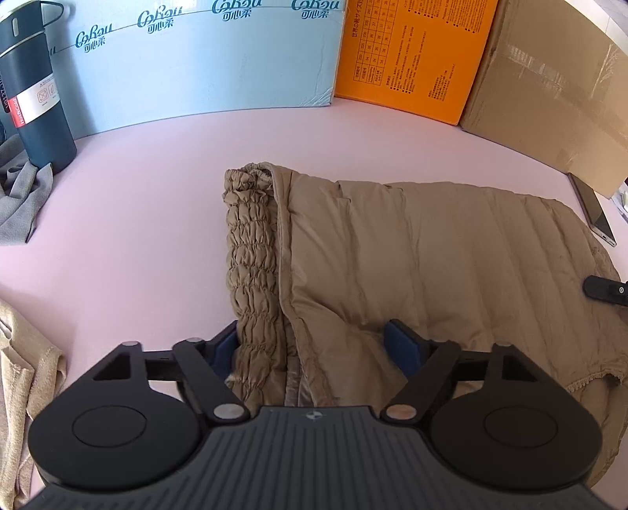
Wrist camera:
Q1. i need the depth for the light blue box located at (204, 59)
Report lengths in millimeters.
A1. about 265 millimetres

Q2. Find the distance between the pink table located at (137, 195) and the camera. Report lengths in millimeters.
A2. about 224 millimetres

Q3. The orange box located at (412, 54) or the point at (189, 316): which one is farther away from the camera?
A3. the orange box located at (412, 54)

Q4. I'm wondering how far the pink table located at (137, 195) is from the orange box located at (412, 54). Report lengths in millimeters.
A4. about 374 millimetres

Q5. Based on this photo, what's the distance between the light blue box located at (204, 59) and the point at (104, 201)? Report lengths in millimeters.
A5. about 195 millimetres

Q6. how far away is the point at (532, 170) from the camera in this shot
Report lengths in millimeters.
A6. about 349 millimetres

